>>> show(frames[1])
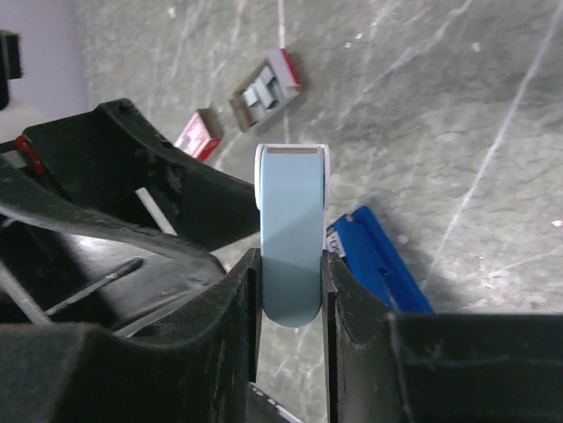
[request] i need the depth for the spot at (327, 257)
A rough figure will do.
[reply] 13 centimeters
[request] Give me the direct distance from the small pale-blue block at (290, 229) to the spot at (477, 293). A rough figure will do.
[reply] 17 centimeters
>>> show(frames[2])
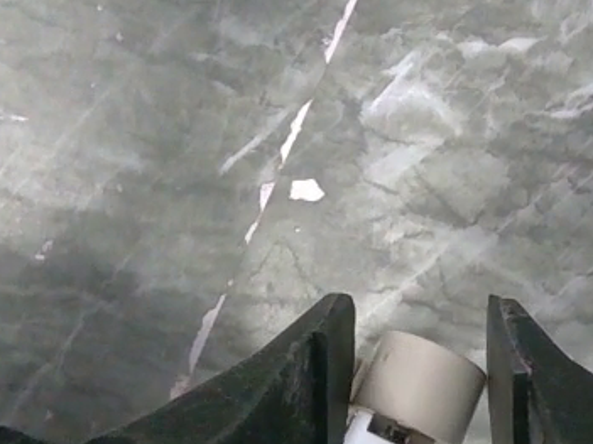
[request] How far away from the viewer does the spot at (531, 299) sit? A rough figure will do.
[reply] 19 centimeters
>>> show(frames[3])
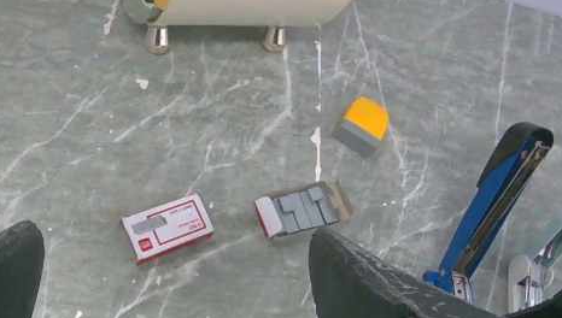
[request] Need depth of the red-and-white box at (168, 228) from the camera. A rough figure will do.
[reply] 41 centimeters
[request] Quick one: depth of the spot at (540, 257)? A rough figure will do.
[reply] 52 centimeters
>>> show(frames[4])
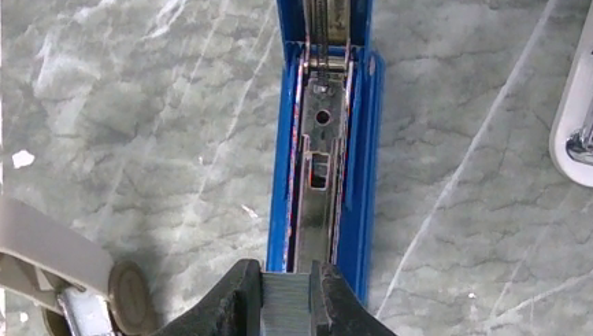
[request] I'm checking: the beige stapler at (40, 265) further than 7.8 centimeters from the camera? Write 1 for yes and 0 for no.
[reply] 1
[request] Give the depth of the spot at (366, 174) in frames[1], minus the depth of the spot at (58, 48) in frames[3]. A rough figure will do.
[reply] -19 centimeters
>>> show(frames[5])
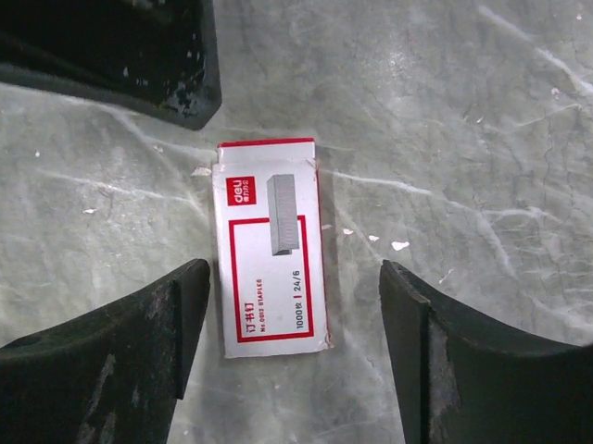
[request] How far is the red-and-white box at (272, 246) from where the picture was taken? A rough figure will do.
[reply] 14 centimeters
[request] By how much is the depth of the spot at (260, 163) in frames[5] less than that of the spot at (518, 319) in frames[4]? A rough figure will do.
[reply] 5 centimeters
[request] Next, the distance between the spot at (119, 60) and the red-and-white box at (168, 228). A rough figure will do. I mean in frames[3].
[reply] 18 centimeters
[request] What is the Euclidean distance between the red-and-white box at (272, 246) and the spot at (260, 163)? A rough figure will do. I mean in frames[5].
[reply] 3 centimeters
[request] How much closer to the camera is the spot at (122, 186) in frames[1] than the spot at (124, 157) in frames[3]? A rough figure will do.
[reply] 23 centimeters
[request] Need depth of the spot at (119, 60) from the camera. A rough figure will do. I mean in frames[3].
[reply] 49 centimeters
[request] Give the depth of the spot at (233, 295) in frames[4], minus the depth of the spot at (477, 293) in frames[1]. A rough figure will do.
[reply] -12 centimeters
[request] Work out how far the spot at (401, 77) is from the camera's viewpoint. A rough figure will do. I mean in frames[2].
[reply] 18 centimeters
